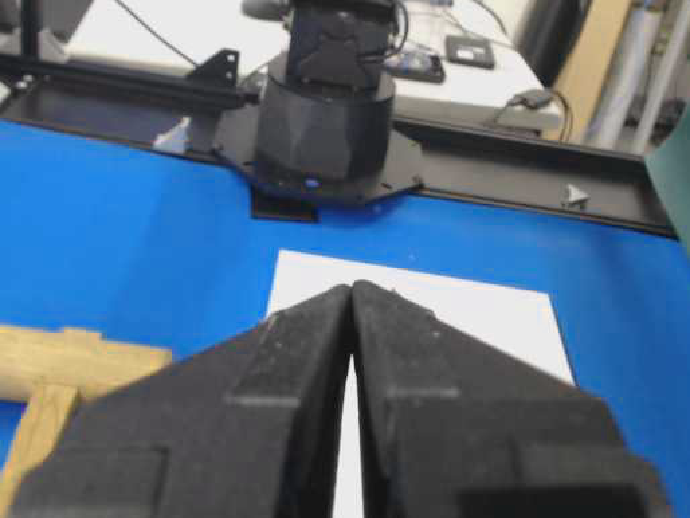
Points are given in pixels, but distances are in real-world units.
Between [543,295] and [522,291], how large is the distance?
0.055ft

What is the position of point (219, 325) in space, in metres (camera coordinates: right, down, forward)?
(-0.083, 0.044, 0.582)

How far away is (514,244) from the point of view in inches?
29.45

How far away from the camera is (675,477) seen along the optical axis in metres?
0.53

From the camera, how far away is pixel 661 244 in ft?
2.62

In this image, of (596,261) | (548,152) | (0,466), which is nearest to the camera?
(0,466)

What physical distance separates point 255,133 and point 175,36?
17.04 inches

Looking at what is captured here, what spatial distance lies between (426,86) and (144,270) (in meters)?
0.74

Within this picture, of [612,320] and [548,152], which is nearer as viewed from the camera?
[612,320]

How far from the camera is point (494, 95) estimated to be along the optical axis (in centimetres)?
127.6

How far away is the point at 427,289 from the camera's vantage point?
0.66 m

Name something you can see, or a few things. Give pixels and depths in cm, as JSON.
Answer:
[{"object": "handle", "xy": [51, 392], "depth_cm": 47.4}]

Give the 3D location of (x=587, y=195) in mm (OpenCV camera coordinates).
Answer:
(239, -63, 858)

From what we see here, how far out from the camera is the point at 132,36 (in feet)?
3.75

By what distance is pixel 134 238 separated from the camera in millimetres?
652

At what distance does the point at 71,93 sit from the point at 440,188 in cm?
37.3

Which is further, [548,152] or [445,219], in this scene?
[548,152]

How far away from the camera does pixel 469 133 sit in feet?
3.01
